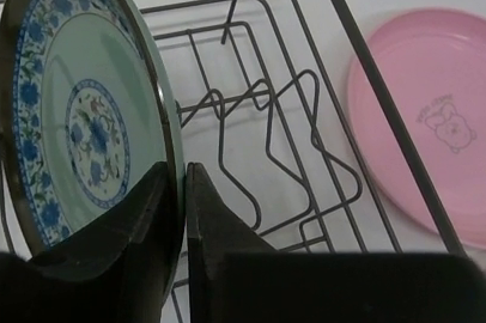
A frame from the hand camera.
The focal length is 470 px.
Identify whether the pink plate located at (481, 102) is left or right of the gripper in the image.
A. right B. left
A
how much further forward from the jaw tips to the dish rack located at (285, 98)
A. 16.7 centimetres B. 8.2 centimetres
A
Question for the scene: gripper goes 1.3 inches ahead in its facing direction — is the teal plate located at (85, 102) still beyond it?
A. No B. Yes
B
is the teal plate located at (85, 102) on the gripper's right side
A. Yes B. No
B
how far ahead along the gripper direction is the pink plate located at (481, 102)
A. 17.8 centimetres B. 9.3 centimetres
A
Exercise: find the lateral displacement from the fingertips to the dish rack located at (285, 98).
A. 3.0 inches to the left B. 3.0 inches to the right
B
